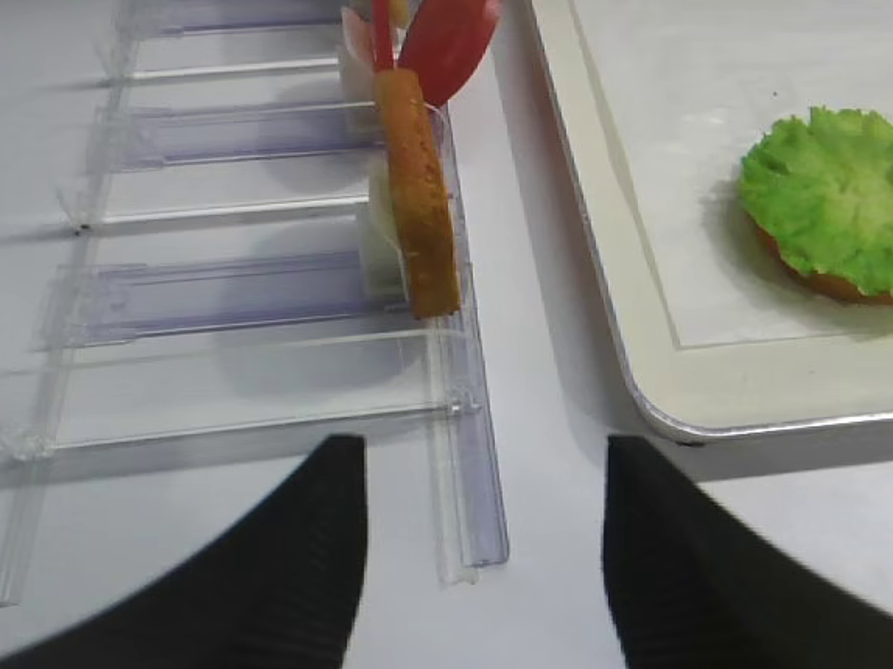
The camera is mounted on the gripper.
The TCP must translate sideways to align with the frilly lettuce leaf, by 17.6 cm to the right.
